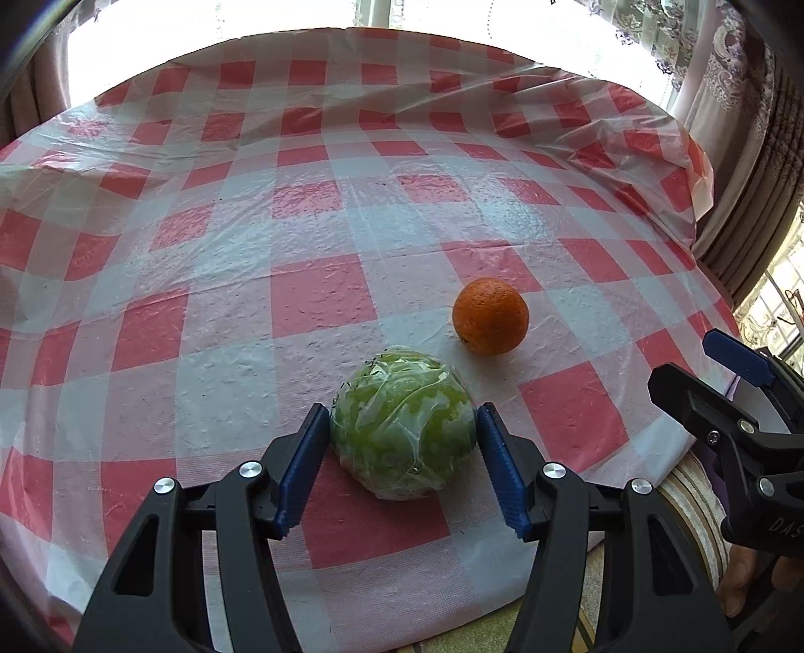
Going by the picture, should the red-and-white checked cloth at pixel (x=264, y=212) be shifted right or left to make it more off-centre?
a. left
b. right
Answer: a.
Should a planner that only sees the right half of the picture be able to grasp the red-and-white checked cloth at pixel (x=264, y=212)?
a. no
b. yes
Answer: a.
